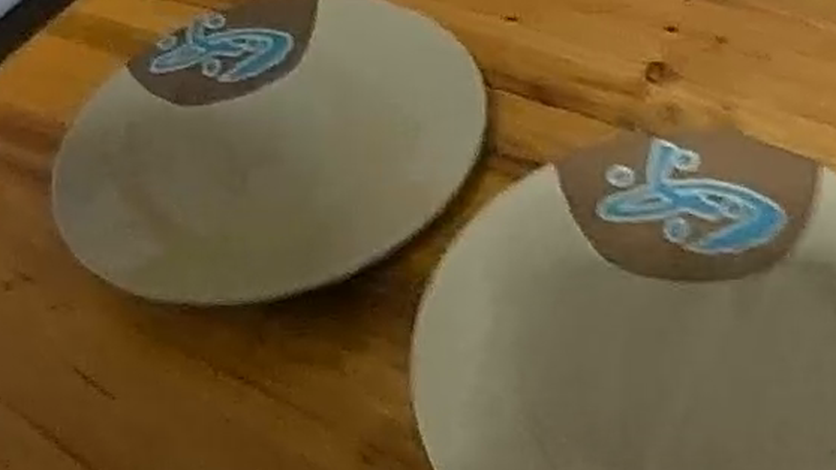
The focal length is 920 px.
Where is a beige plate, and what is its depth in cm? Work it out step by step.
Pixel: (286, 136)
Opposite edges: (55, 220), (480, 78)
Size in pixels = sqrt((480 - 55)^2 + (220 - 78)^2) = 448 px
Actual size ≈ 15.0 cm
Distance from the camera = focal length * actual size / size in pixels = 920 * 15.0 / 448 = 30.8 cm
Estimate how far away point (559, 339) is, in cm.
24.2
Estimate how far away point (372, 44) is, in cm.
32.7
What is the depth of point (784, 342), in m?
0.227
